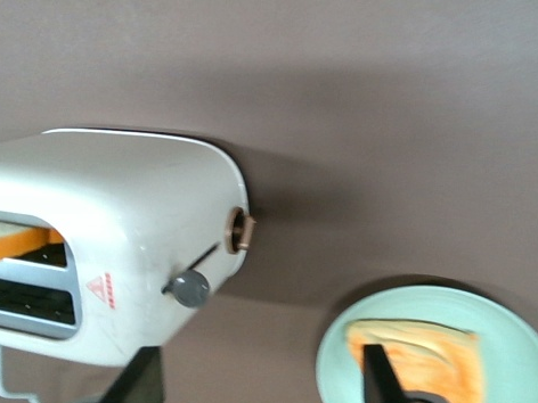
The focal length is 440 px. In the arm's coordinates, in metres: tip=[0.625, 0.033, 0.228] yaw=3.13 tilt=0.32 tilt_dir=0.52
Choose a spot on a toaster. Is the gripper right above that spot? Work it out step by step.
Toaster: pixel (82, 240)
Spot straight below the gripper: (359, 186)
Gap right in the picture ~ -0.136 m
Gap up in the picture ~ 0.003 m
Picture right, in the arm's axes = (cos(yaw), sin(yaw)) = (cos(3.13), sin(3.13)) = (-1.000, 0.012)
Picture up, in the arm's axes = (-sin(yaw), cos(yaw)) = (-0.012, -1.000)
Move = gap right * picture right + gap up * picture up = -0.136 * (-1.000, 0.012) + 0.003 * (-0.012, -1.000) = (0.136, -0.005) m
Goal = tip + move = (0.625, 0.033) + (0.136, -0.005) = (0.761, 0.028) m
Length of the move = sqrt(0.136**2 + (-0.005)**2) = 0.136 m
Lined up (within 0.02 m)? 0.136 >= 0.02, so no
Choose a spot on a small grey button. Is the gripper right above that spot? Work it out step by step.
Small grey button: pixel (193, 288)
Spot straight below the gripper: (359, 186)
Gap right in the picture ~ -0.079 m
Gap up in the picture ~ -0.030 m
Picture right, in the arm's axes = (cos(yaw), sin(yaw)) = (cos(3.13), sin(3.13)) = (-1.000, 0.012)
Picture up, in the arm's axes = (-sin(yaw), cos(yaw)) = (-0.012, -1.000)
Move = gap right * picture right + gap up * picture up = -0.079 * (-1.000, 0.012) + (-0.030) * (-0.012, -1.000) = (0.079, 0.029) m
Goal = tip + move = (0.625, 0.033) + (0.079, 0.029) = (0.704, 0.062) m
Length of the move = sqrt(0.079**2 + 0.029**2) = 0.084 m
Lined up (within 0.02 m)? 0.084 >= 0.02, so no
